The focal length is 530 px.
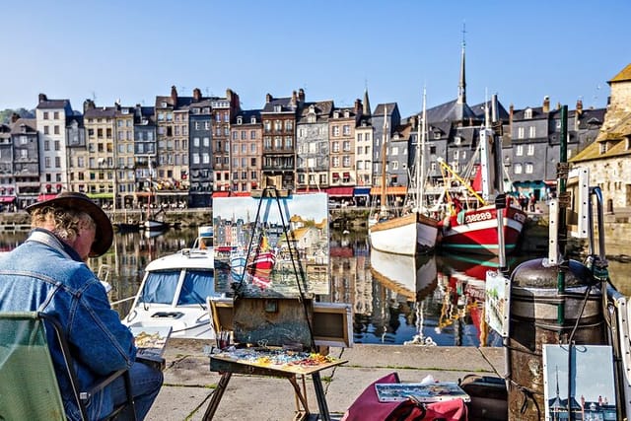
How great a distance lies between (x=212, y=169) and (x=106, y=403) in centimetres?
6977

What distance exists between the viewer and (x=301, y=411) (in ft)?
13.3

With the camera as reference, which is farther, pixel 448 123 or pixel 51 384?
pixel 448 123

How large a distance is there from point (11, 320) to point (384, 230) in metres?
29.7

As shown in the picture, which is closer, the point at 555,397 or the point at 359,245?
the point at 555,397

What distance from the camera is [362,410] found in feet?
10.6

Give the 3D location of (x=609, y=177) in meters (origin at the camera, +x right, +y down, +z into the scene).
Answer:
(18.12, -2.00, 32.69)

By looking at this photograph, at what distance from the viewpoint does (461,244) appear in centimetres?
3136

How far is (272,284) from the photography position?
376 cm

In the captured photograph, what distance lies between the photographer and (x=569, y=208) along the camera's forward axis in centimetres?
321

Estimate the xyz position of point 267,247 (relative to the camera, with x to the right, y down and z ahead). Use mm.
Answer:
(-349, 274, 3879)

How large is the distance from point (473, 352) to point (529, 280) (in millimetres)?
2966

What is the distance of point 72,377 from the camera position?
85.8 inches

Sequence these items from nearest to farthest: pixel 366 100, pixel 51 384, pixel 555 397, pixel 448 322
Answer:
1. pixel 51 384
2. pixel 555 397
3. pixel 448 322
4. pixel 366 100

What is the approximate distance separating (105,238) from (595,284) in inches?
109

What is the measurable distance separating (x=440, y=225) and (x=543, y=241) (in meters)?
7.34

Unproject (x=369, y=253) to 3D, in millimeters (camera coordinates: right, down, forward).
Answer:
(3223, 2602, 31844)

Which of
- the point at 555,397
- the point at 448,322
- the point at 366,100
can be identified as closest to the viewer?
the point at 555,397

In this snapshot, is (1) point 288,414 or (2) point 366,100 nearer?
(1) point 288,414

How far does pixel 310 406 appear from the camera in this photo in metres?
4.39

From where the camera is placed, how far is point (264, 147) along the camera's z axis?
6994cm

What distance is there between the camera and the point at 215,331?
3857 millimetres

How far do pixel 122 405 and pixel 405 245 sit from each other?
27.8 metres
